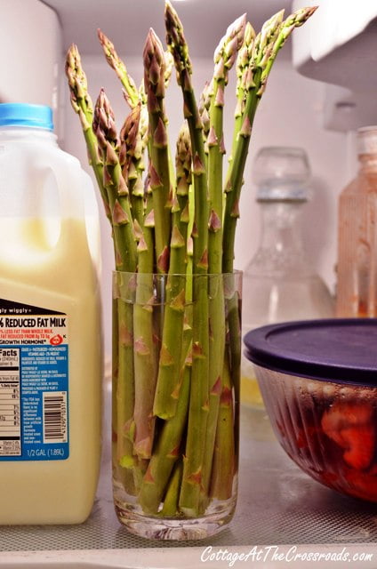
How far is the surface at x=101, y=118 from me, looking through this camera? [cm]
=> 58.5
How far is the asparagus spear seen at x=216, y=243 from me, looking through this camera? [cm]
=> 57.4
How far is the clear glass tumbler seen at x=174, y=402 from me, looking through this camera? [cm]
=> 56.5
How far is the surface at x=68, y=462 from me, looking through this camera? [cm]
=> 59.8
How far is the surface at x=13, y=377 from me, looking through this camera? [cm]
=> 58.9
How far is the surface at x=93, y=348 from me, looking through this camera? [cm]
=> 60.6
